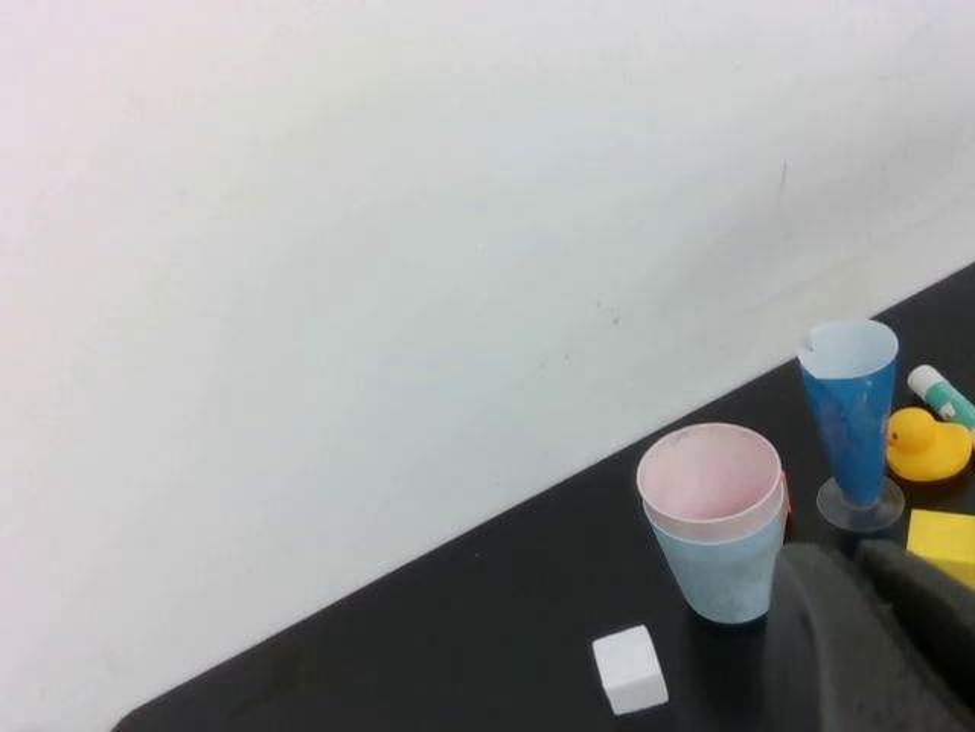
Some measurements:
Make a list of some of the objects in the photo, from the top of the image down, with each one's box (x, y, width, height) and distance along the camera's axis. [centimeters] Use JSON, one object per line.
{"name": "pink and blue cup", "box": [797, 320, 106, 212], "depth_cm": 55.4}
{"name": "white and teal tube", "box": [908, 364, 67, 81], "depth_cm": 67.2}
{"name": "yellow rubber duck", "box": [887, 407, 85, 75], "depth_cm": 61.3}
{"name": "pink and blue cup", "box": [637, 422, 151, 202], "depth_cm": 57.1}
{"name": "white cube", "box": [593, 625, 76, 90], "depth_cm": 53.8}

